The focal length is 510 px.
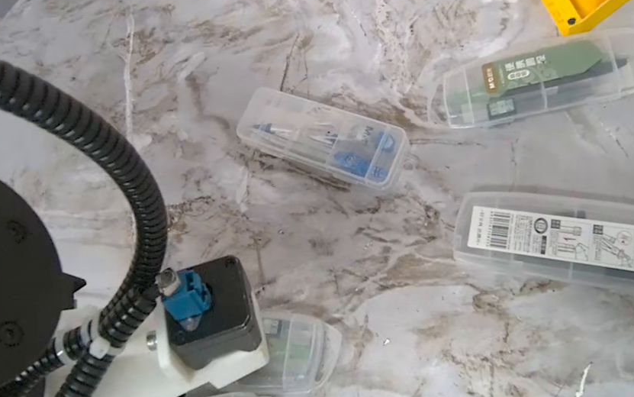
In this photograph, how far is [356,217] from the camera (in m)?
0.341

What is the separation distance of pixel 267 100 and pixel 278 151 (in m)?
0.040

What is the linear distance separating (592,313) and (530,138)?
0.107 metres

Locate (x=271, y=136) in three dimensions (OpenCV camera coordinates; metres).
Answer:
(-0.030, -0.041, 0.369)

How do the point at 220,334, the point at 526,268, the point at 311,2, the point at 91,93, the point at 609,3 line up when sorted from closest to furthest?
the point at 220,334, the point at 526,268, the point at 609,3, the point at 311,2, the point at 91,93

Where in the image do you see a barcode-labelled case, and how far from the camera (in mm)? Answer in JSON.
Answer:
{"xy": [577, 244], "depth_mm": 267}

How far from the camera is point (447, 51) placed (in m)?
0.361

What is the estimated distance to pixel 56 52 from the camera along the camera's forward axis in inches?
20.19

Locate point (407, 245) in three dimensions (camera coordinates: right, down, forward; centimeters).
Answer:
(5.9, 2.8, 32.1)

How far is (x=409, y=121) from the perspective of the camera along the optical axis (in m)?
0.352

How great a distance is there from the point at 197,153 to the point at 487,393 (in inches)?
10.36

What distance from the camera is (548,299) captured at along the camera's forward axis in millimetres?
280

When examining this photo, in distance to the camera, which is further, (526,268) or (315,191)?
(315,191)

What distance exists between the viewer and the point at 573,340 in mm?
268

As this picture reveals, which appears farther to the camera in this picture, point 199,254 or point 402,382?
point 199,254

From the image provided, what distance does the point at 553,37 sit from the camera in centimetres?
33.5

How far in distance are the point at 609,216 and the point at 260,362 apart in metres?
0.200

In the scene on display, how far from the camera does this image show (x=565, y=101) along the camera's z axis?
0.306 metres
